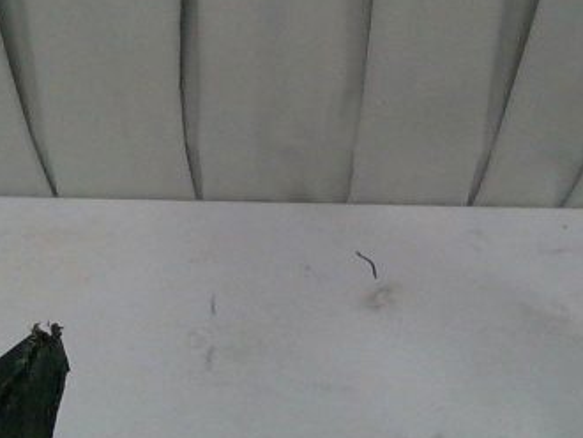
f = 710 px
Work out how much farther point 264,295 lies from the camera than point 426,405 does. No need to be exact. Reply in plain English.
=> My estimate is 8 centimeters.
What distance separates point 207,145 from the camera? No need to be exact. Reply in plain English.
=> Looks like 57 centimeters.
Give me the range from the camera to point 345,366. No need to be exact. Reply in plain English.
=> The camera is 46 centimeters from point 345,366.
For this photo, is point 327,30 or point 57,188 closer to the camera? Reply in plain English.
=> Pretty sure it's point 327,30.
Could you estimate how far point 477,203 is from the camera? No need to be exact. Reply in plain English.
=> Point 477,203 sits about 63 centimeters away.
